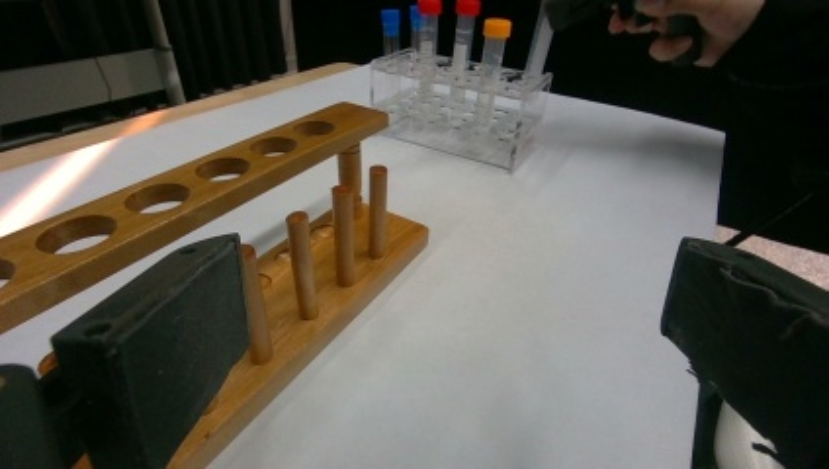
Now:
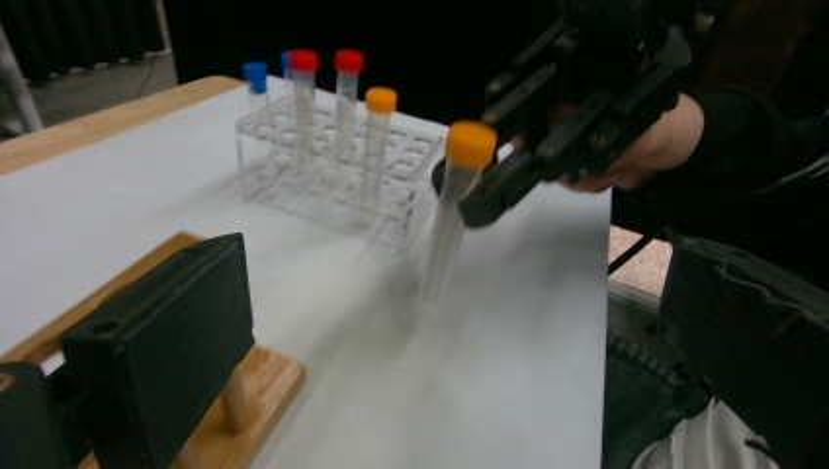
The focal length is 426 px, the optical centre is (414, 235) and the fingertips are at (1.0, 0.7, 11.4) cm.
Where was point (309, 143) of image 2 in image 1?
[432, 77]
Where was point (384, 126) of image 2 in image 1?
[498, 49]
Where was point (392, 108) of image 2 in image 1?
[506, 32]
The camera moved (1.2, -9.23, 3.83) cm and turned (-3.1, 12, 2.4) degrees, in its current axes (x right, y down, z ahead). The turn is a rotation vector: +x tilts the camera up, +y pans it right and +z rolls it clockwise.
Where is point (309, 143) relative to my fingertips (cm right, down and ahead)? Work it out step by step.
Same point in image 1: (432, 77)
Lens distortion: small
Without the rotation = (432, 77) rotated by (3.1, -12, -2.4) degrees = (334, 49)
Parallax in y = 49 - 143 = -94 px
Pixels from centre = 49 - 235 = -186 px
Depth = (focal length * move down - pixels from centre * move ahead) / parallax = (426 * (-9.23) - (-186) * 3.83) / (-94) = (-3931.98 - (-712.38)) / (-94) = -3219.6 / (-94) = 34.3 cm
Right of the camera = (x - centre x) * depth / focal length = (309 - 414) * 34.3 / 426 = -8.5 cm
Down from the camera = (y - centre y) * depth / focal length = (143 - 235) * 34.3 / 426 = -7.4 cm
Offset = (right, down, depth) - fingertips = (-8.5, -7.4, 34.3) - (1.0, 0.7, 11.4) = (-9.5, -8.1, 22.9) cm
Is that point where the fingertips would close? no
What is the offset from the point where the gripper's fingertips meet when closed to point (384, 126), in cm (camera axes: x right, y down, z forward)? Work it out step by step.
Same point in image 1: (498, 49)
Lens distortion: small
Without the rotation = (498, 49) rotated by (3.1, -12, -2.4) degrees = (400, 23)
Parallax in y = 23 - 126 = -103 px
Pixels from centre = 23 - 235 = -212 px
Depth = (focal length * move down - pixels from centre * move ahead) / parallax = (426 * (-9.23) - (-212) * 3.83) / (-103) = (-3931.98 - (-811.96)) / (-103) = -3120.02 / (-103) = 30.3 cm
Right of the camera = (x - centre x) * depth / focal length = (384 - 414) * 30.3 / 426 = -2.1 cm
Down from the camera = (y - centre y) * depth / focal length = (126 - 235) * 30.3 / 426 = -7.8 cm
Offset = (right, down, depth) - fingertips = (-2.1, -7.8, 30.3) - (1.0, 0.7, 11.4) = (-3.1, -8.5, 18.9) cm
Is that point where the fingertips would close? no
